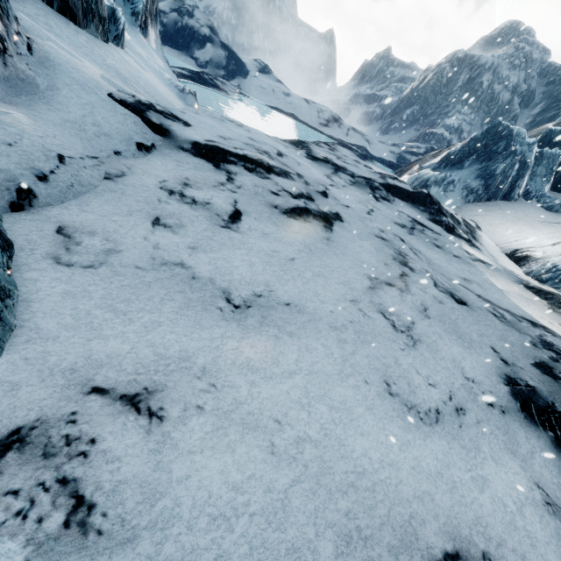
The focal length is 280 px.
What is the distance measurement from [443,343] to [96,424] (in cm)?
543

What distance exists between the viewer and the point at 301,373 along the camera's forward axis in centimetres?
341

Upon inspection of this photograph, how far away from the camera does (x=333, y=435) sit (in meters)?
2.94

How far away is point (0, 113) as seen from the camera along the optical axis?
4168 millimetres

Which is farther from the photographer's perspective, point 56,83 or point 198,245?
point 56,83

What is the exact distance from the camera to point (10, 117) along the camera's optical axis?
4.29m

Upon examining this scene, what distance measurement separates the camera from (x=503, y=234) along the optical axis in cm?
1881

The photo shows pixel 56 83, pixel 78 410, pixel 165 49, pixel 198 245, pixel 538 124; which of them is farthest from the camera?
pixel 538 124

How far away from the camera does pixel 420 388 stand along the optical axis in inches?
157

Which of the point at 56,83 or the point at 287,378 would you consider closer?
the point at 287,378

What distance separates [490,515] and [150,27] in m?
21.9

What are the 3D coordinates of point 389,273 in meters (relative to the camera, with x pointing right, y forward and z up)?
(2.69, 6.90, 0.16)

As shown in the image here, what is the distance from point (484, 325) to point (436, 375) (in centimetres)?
305

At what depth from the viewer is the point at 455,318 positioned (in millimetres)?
6203

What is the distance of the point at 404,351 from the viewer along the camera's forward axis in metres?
4.51

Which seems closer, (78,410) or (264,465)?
(78,410)

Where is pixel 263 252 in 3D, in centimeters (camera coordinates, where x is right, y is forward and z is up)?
(-31, 517, 52)

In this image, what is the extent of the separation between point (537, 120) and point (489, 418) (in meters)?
76.8

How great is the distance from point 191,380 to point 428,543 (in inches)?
99.8

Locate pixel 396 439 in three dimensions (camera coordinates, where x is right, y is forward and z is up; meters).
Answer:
(1.33, 3.22, -1.83)

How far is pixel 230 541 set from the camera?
190 centimetres

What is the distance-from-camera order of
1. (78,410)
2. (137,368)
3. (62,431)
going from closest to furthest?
(62,431)
(78,410)
(137,368)

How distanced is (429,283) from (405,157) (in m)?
44.1
